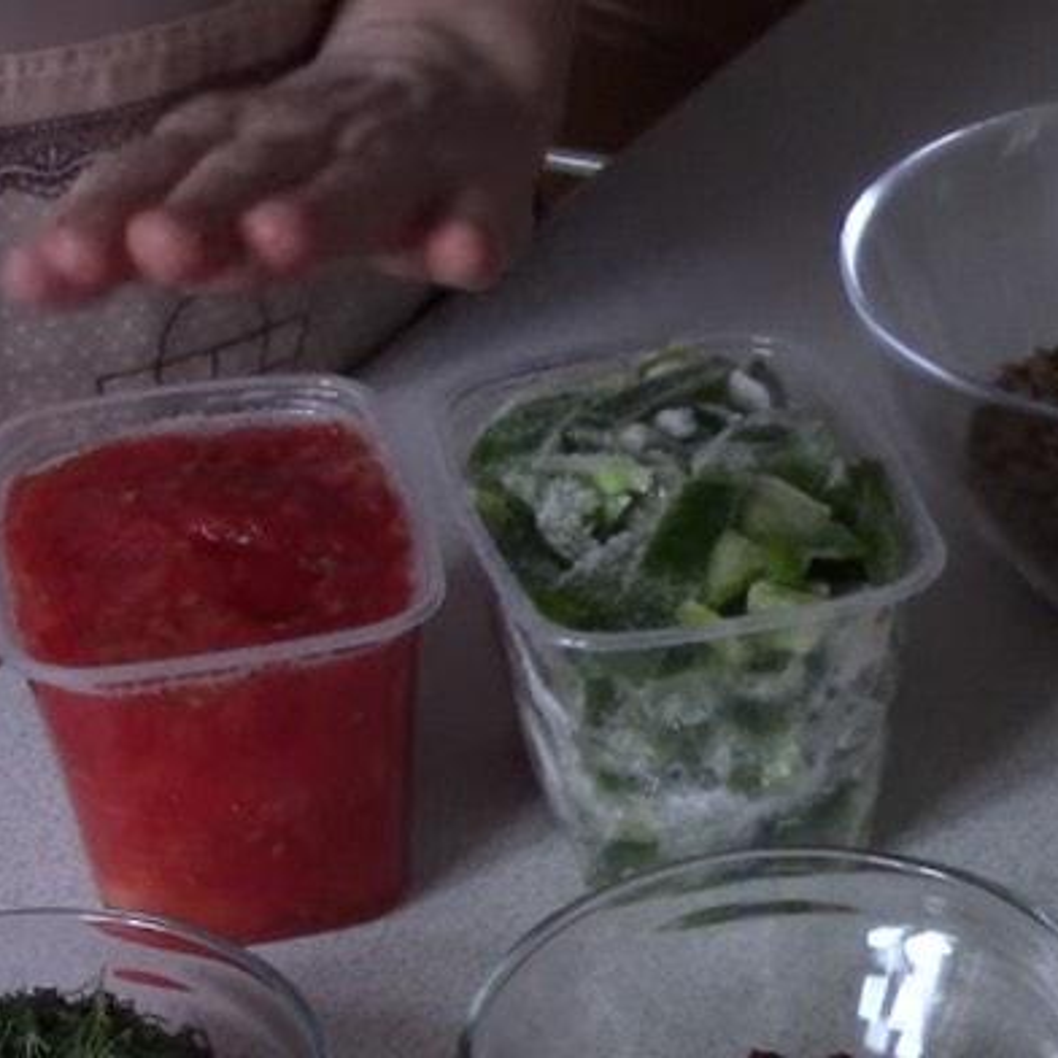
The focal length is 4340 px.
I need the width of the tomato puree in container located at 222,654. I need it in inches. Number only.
3.7
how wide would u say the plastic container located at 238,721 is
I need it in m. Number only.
0.092
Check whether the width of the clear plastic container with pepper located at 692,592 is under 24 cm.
Yep.
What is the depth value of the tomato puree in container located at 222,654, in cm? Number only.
97.4
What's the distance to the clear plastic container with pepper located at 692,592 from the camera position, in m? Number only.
0.998
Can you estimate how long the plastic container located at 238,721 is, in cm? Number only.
13.0
